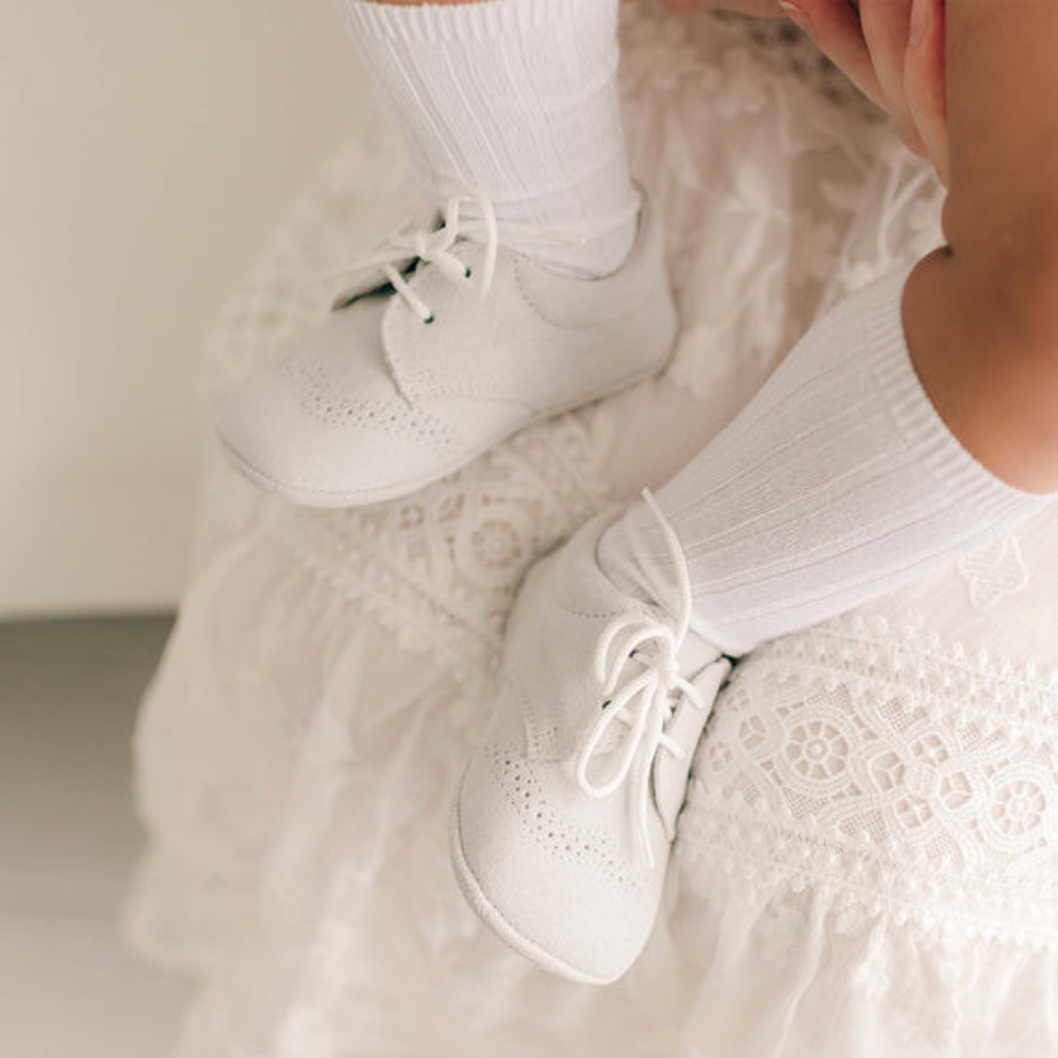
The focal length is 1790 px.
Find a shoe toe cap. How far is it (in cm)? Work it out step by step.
Position in the image: (548, 875)
Edges: (464, 776), (628, 967)
Apparent size = √((628 - 464)² + (967 - 776)²) = 252 px
Actual size ≈ 5.6 cm
Depth = focal length · actual size / apparent size = 1790 · 5.6 / 252 = 39.8 cm
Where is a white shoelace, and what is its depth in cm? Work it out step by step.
Position in the image: (641, 691)
Edges: (648, 490), (648, 865)
Apparent size = 865 - 490 = 375 px
Actual size ≈ 8.4 cm
Depth = focal length · actual size / apparent size = 1790 · 8.4 / 375 = 40.1 cm
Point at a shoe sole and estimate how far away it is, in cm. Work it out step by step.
Position in the image: (425, 479)
Edges: (258, 487), (667, 364)
Apparent size = √((667 - 258)² + (487 - 364)²) = 427 px
Actual size ≈ 10.1 cm
Depth = focal length · actual size / apparent size = 1790 · 10.1 / 427 = 42.3 cm
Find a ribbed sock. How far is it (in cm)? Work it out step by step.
Position in the image: (819, 490)
Edges: (652, 598), (934, 412)
Apparent size = √((934 - 652)² + (598 - 412)²) = 338 px
Actual size ≈ 7.2 cm
Depth = focal length · actual size / apparent size = 1790 · 7.2 / 338 = 38.1 cm
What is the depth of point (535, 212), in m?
0.421
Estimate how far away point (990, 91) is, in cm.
34.4
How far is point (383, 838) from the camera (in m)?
0.459
